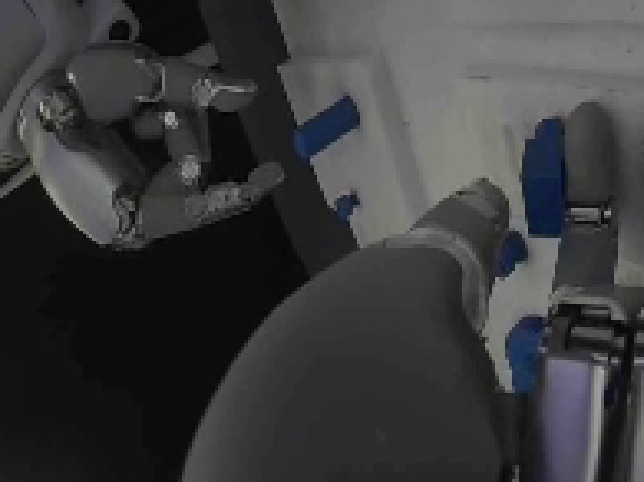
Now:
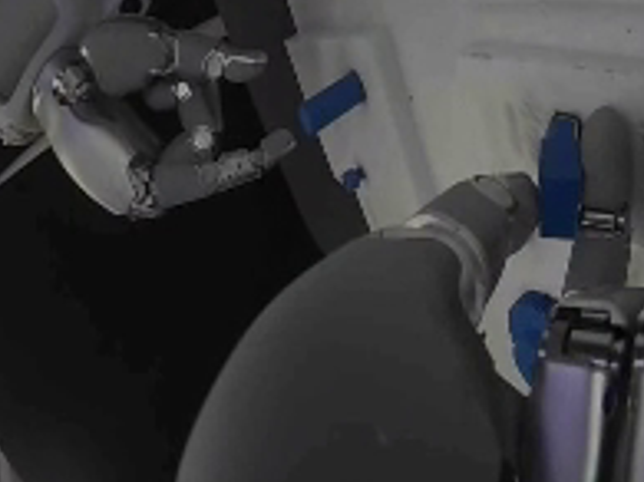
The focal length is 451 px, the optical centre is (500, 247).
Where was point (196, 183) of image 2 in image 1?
[182, 214]
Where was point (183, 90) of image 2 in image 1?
[170, 119]
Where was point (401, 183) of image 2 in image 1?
[395, 209]
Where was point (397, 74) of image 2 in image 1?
[393, 99]
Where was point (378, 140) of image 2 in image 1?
[372, 166]
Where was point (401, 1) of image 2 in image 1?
[397, 25]
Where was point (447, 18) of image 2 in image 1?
[444, 41]
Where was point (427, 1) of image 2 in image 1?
[424, 25]
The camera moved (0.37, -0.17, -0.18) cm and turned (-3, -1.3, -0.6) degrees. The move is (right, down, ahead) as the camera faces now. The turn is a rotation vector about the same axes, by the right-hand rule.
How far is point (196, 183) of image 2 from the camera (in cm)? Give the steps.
Same point in image 1: (182, 214)
Lens distortion: too large to triangulate
Depth by eye ≈ 25.7 cm
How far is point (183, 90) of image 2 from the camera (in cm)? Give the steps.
Same point in image 1: (170, 119)
Lens distortion: too large to triangulate
Depth by eye ≈ 25.6 cm
